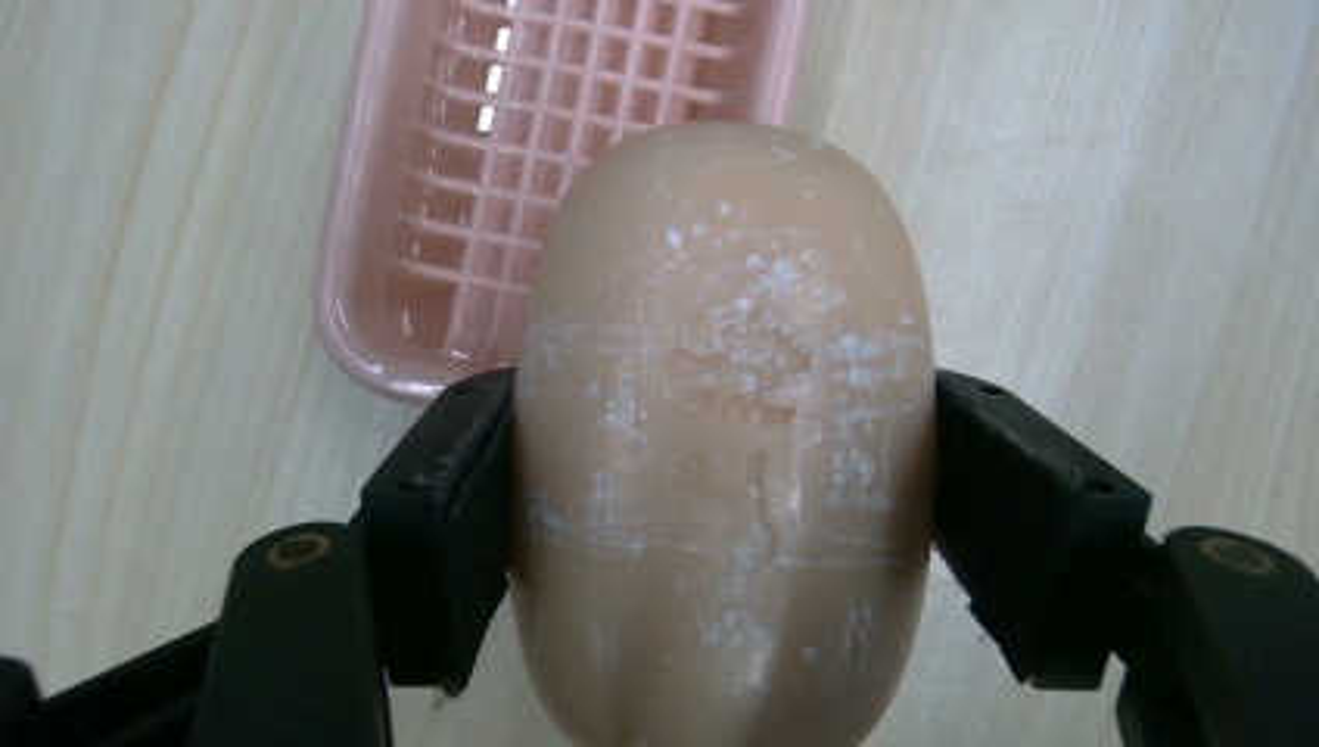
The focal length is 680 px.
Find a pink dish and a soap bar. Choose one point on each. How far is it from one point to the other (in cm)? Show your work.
Pink dish: at (502, 85), depth ≈ 15.1 cm
Soap bar: at (726, 387), depth ≈ 7.5 cm
Offset in the image plane ≈ 7.9 cm
Depth offset = 15.1 - 7.5 = 7.6 cm
Distance = √(offset in the image plane² + depth offset²) = √(7.9² + 7.6²) = 11.0 cm
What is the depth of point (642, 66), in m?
0.155
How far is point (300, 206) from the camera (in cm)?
16.4
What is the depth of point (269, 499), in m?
0.167
